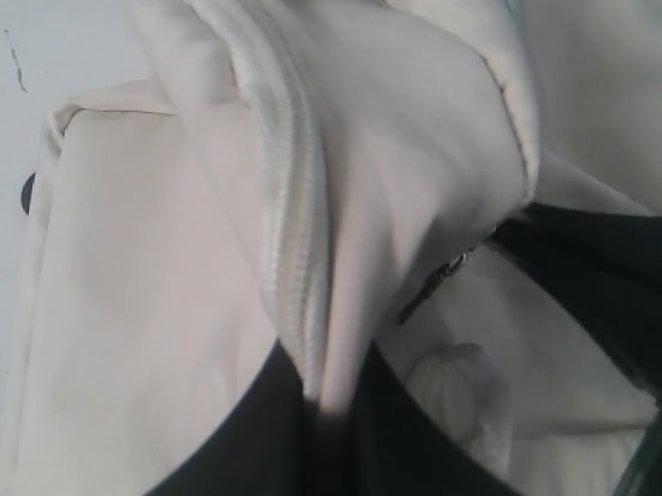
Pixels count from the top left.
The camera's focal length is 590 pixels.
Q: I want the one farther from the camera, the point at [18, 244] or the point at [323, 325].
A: the point at [18, 244]
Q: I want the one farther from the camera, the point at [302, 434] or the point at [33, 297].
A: the point at [33, 297]
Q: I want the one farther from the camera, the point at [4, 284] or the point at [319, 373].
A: the point at [4, 284]
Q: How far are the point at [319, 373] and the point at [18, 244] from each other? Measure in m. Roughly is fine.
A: 0.26 m
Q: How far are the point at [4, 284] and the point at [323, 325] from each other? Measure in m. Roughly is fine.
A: 0.26 m
